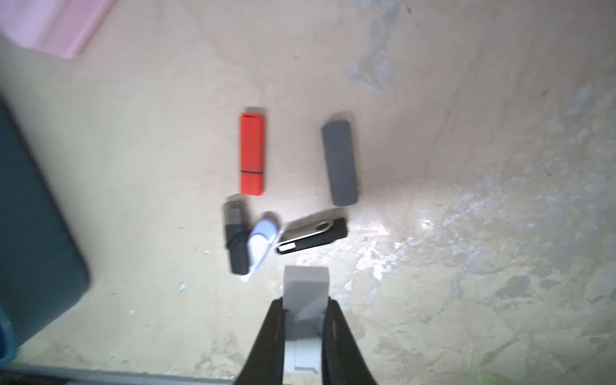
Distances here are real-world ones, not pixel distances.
Input: how far away is the spot at pixel [97, 185] from the spot at pixel [392, 111]
Reply in plain English.
Output: That's roughly 26.1 centimetres.
Input: Does the spot at pixel [97, 185] lie beyond 10 centimetres of the camera?
Output: yes
Input: Hey, which is nearer the camera, the spot at pixel [474, 53] or the spot at pixel [396, 298]? Reply in plain English.
Output: I'd say the spot at pixel [474, 53].
Input: what depth is the spot at pixel [240, 162] at
Reply in plain English.
Output: Close to 16.0 centimetres.
